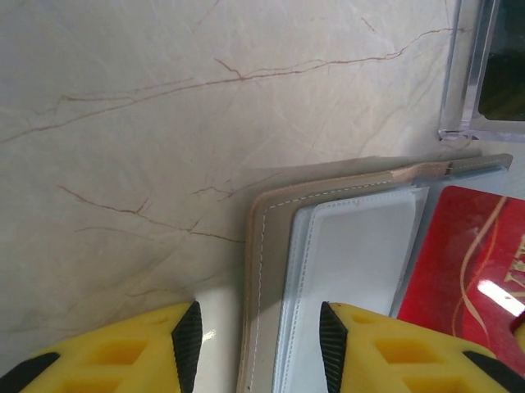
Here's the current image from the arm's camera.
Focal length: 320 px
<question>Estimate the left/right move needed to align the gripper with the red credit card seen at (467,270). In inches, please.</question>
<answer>Right by 2.9 inches.</answer>
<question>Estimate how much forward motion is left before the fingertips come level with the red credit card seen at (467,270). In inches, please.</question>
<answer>0.9 inches.</answer>
